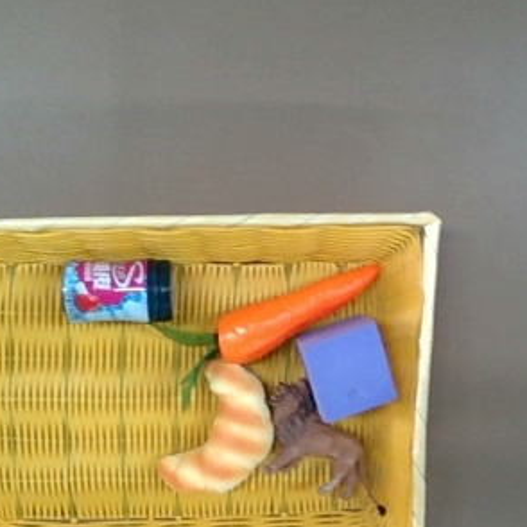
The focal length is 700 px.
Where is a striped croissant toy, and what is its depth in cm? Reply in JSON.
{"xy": [241, 441], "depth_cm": 54.6}
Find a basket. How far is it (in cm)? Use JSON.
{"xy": [42, 418], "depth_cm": 56.7}
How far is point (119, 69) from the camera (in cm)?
53.3
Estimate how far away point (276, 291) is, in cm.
56.9
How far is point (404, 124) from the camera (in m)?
0.56
